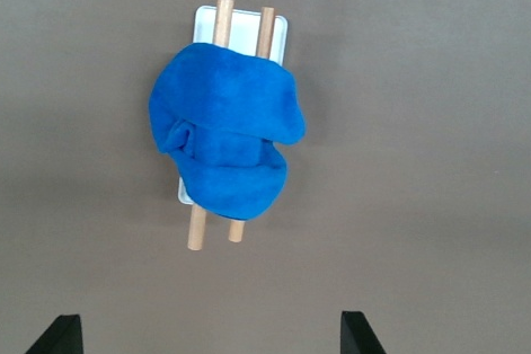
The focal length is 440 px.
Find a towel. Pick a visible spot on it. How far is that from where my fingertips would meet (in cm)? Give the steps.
Where the fingertips would meet: at (213, 321), depth ≈ 16.4 cm
Towel: at (221, 105), depth ≈ 39.2 cm
Forward = object depth − fingertip depth = 39.2 − 16.4 = 22.8 cm
Right of the fingertips ≈ -0.7 cm
Down from the fingertips ≈ -10.7 cm
Distance = √(forward² + right² + down²) = √(22.8² + (-0.7)² + (-10.7)²) = 25.2 cm
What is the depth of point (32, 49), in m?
0.508
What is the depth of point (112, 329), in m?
0.596
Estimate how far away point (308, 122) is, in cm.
53.8
